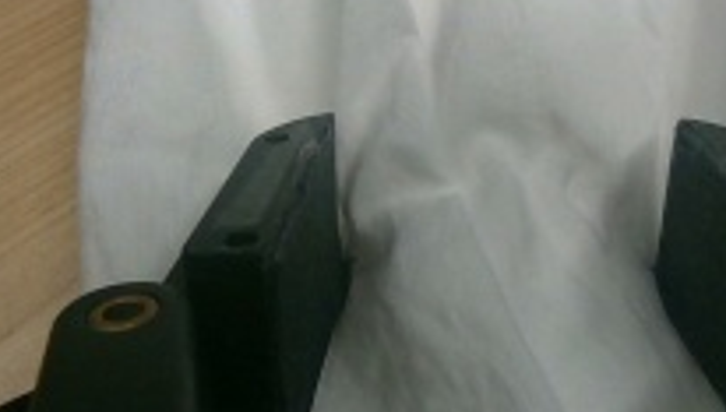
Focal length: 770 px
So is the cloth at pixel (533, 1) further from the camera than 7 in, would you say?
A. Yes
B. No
B
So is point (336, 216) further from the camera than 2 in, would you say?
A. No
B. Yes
B
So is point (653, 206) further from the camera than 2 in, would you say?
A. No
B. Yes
B
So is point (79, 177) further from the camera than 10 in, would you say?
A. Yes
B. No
B
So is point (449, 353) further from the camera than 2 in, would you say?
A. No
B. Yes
B
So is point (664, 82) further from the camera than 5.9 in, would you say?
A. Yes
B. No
B
